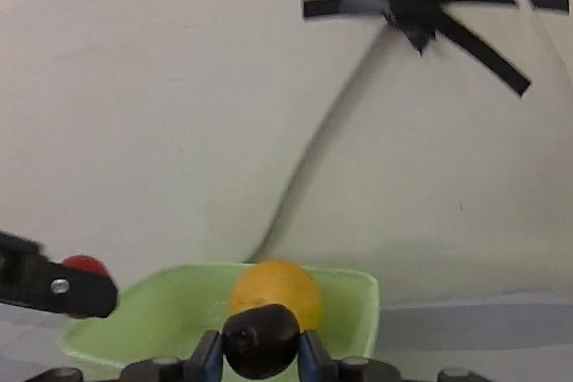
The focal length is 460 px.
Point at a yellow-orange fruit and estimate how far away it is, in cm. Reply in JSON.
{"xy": [279, 286], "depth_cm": 30.1}
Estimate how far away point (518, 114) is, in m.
0.332
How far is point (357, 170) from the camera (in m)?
0.369
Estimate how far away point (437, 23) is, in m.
0.315
